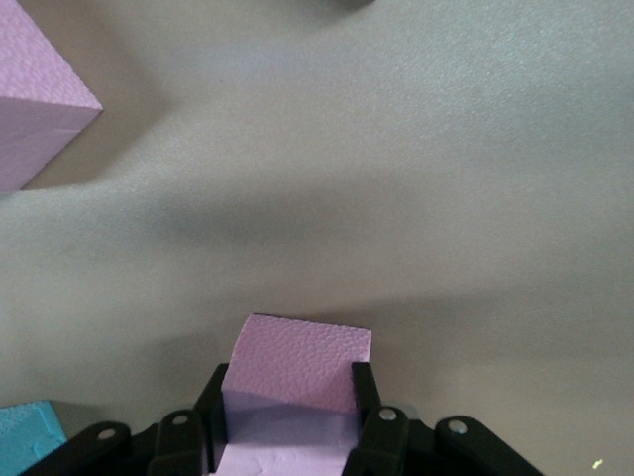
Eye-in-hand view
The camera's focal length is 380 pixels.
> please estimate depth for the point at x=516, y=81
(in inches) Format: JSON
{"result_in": 5.9}
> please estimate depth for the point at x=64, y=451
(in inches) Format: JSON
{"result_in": 3.9}
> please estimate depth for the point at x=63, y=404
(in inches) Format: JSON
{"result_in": 8.4}
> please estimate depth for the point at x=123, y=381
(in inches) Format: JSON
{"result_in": 8.1}
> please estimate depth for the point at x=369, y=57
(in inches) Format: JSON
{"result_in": 6.1}
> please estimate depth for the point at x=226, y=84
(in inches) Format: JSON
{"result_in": 6.4}
